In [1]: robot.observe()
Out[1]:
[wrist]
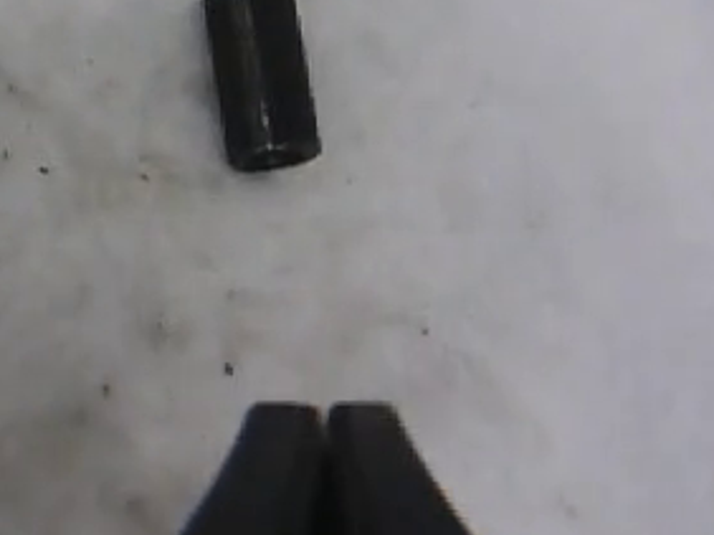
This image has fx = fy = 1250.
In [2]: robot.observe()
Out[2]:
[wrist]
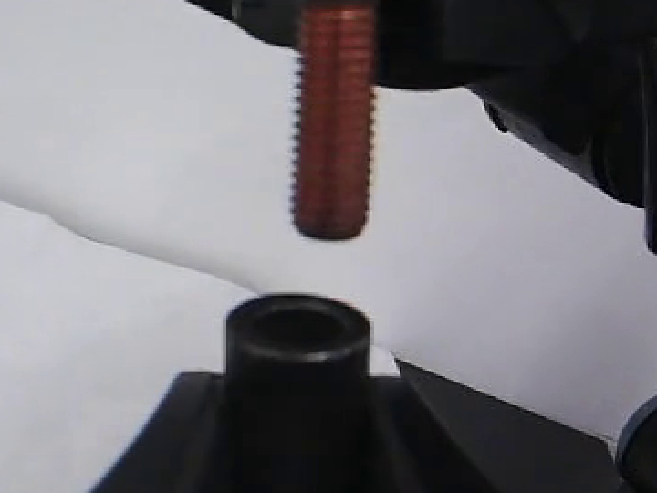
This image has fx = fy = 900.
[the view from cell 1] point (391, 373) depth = 236 mm.
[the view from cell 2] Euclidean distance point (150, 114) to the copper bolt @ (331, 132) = 611 mm.
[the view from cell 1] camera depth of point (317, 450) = 107 mm.
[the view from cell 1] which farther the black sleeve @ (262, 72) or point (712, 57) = Point (712, 57).
